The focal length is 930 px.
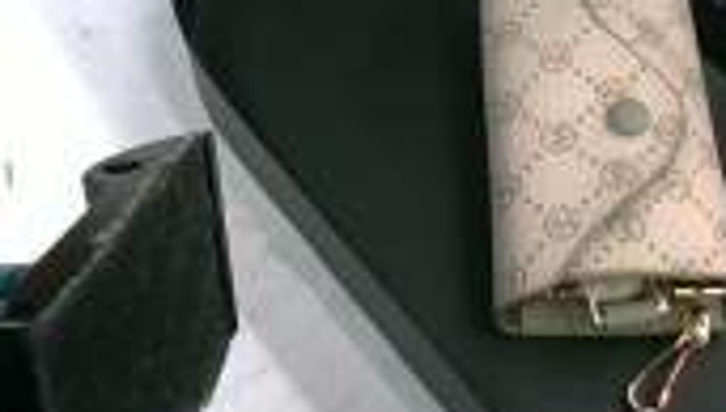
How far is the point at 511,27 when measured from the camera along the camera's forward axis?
0.794ft

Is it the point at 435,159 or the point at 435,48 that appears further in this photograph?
the point at 435,48

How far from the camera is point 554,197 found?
0.211 meters

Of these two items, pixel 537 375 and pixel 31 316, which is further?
pixel 537 375

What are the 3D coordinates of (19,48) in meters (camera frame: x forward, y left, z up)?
(0.278, 0.096, 0.044)

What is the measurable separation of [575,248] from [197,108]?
0.117 m

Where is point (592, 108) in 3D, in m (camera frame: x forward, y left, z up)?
(0.222, -0.056, 0.024)

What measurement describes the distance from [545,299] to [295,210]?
0.065m

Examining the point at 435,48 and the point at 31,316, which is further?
the point at 435,48

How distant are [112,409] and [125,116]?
19.0cm

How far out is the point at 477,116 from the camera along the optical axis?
0.262 metres

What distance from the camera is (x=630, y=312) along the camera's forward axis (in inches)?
8.25

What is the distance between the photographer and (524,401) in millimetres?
216

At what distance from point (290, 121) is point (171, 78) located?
37mm

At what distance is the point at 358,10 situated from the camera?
28.4 centimetres

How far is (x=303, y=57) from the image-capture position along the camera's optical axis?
0.274 meters

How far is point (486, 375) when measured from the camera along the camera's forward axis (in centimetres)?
21.9
